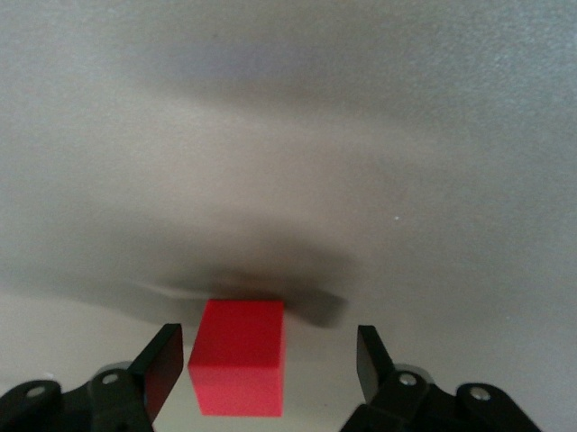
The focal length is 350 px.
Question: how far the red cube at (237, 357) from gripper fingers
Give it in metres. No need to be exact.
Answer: approx 0.04 m

